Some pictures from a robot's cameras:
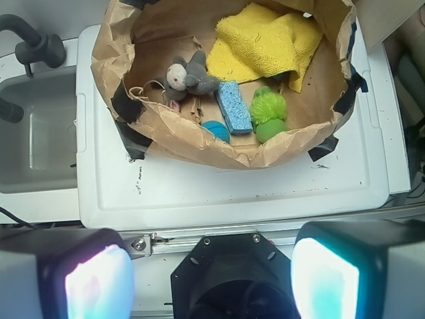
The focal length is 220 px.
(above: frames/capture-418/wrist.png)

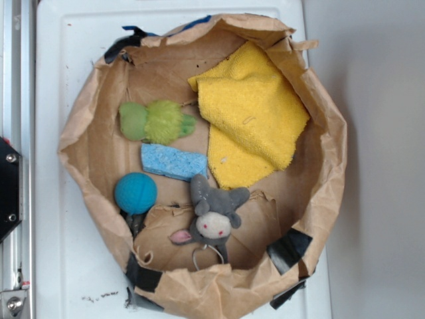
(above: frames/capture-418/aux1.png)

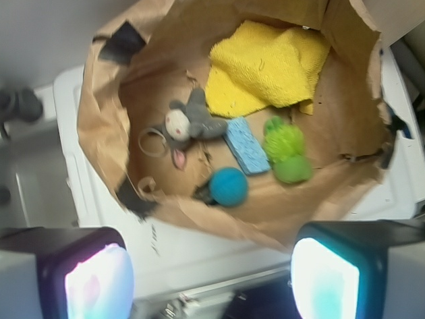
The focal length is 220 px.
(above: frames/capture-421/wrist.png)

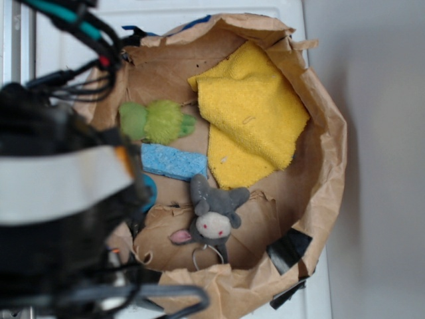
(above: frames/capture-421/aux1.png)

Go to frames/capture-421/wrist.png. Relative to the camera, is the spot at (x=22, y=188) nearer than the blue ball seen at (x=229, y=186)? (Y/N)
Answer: N
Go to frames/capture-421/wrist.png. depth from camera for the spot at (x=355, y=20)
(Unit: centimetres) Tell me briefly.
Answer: Seen from the camera, the spot at (x=355, y=20) lies at a depth of 17.3cm.
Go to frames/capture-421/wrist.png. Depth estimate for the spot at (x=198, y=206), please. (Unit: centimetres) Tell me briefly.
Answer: The spot at (x=198, y=206) appears at a camera distance of 14.0cm.
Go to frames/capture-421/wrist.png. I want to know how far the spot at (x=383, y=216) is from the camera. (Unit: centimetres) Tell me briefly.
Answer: The z-distance from the camera to the spot at (x=383, y=216) is 26.3cm.
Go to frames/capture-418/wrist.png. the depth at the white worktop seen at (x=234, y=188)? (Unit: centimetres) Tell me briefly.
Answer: The distance from the camera to the white worktop seen at (x=234, y=188) is 28.4cm.
